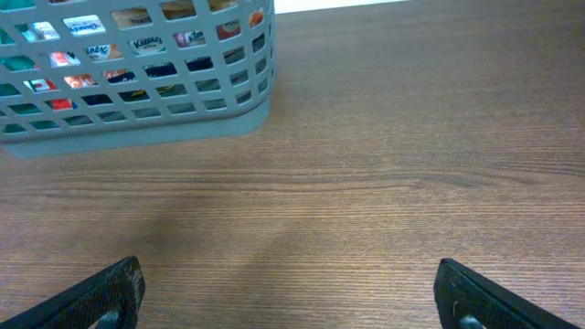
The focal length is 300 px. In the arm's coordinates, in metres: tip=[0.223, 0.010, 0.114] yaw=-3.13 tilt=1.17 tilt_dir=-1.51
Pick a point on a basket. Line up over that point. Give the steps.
Basket: at (157, 77)
Where the gripper would land: below the picture
Gap right in the picture ≈ -0.123 m
Gap up in the picture ≈ 0.191 m
Picture right, in the arm's axes = (cos(yaw), sin(yaw)) = (cos(-3.13), sin(-3.13)) = (-1.000, -0.012)
Picture up, in the arm's axes = (-sin(yaw), cos(yaw)) = (0.012, -1.000)
Move = gap right × picture right + gap up × picture up = -0.123 × (-1.000, -0.012) + 0.191 × (0.012, -1.000) = (0.125, -0.190) m
Goal = tip + move = (0.223, 0.010) + (0.125, -0.190) = (0.348, -0.180) m
Length of the move = √(0.125² + (-0.190)²) = 0.227 m
Lined up to begin with (within 0.02 m)? 0.227 ≥ 0.02, so no
